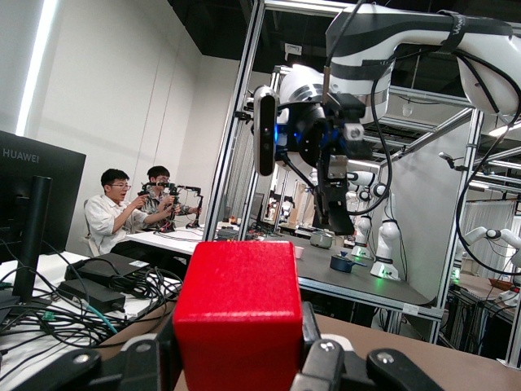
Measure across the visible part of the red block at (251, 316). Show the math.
Physical size ~ 4.7 cm
Endpoints: (172, 316), (302, 316)
Size in the image = 302 - 172 = 130 px
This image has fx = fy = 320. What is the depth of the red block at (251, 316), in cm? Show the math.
Distance = focal length * physical size / size in the image = 320 * 4.7 / 130 = 11.6 cm
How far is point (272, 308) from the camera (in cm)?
11.5
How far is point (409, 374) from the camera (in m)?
0.098
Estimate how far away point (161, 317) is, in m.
0.889
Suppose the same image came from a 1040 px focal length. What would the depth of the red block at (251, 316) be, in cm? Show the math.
Distance = focal length * physical size / size in the image = 1040 * 4.7 / 130 = 37.6 cm
